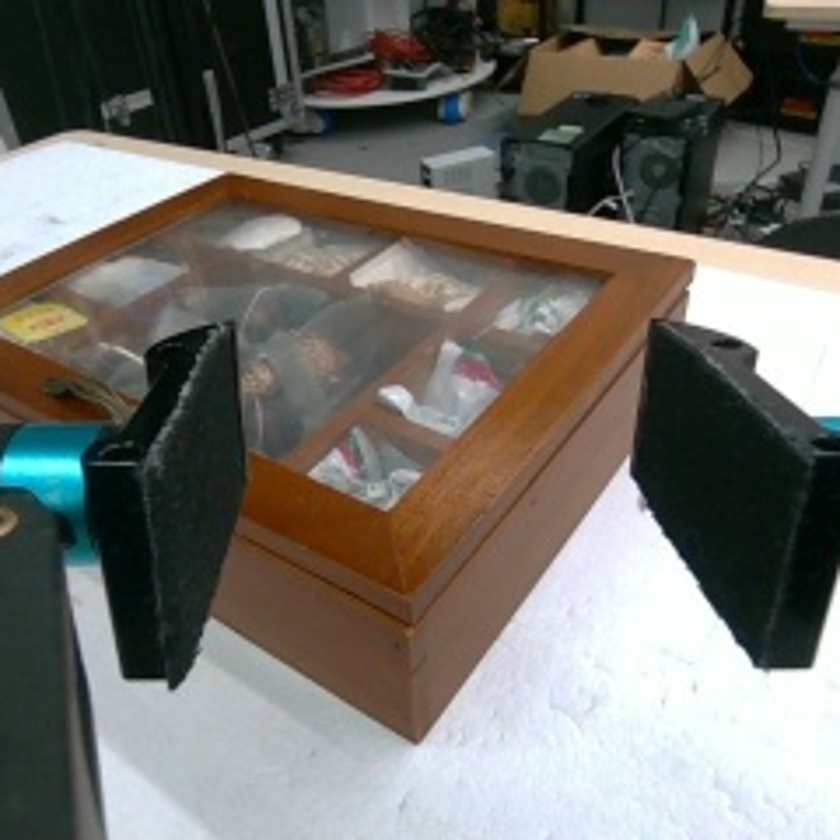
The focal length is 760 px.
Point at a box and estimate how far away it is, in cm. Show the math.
Location: (596, 61)
Edge pixels: (528, 73), (741, 61)
Size in pixels = √((741 - 528)² + (73 - 61)²) = 213 px
Physical size ≈ 62.9 cm
Depth = focal length · physical size / size in pixels = 760 · 62.9 / 213 = 224.4 cm
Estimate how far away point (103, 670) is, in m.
0.24
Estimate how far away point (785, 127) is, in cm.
240.2
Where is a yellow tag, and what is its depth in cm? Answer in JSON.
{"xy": [40, 323], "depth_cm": 31.4}
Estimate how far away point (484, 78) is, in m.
2.73
